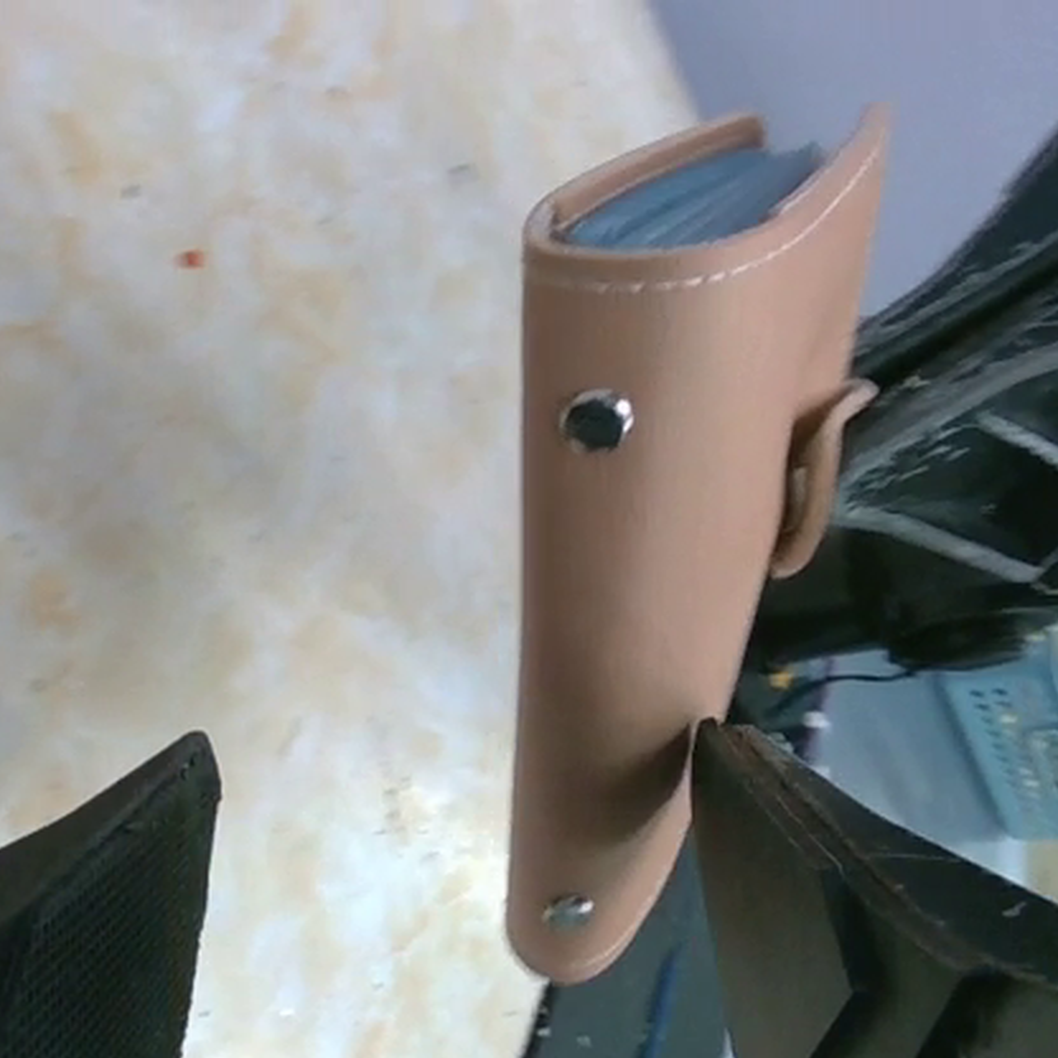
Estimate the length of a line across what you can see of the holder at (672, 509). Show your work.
Real size ≈ 9.7 cm
Edge pixels: (680, 850), (707, 125)
Size in the image = √((707 − 680)² + (850 − 125)²) = 726 px
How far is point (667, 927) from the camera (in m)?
0.427
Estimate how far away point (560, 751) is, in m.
0.138
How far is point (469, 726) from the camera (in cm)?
35.3
